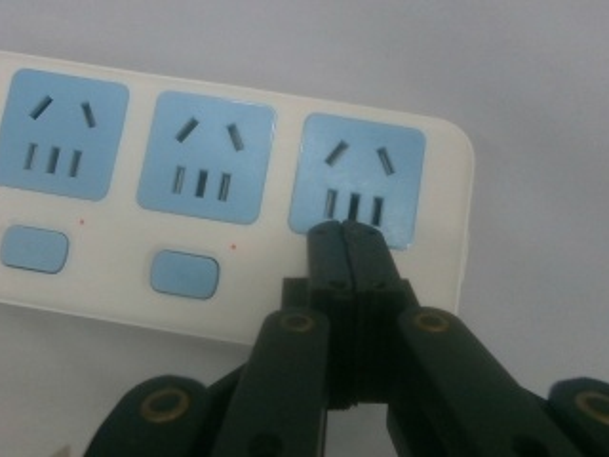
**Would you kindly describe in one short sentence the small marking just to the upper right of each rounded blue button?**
There is a tiny red dot beside each button.

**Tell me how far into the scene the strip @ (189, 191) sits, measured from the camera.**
Approx. 4 inches

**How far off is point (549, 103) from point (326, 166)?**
Approx. 4 inches

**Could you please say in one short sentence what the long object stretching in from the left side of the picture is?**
It is a power strip with several sockets.

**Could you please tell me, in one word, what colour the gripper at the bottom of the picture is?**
Black

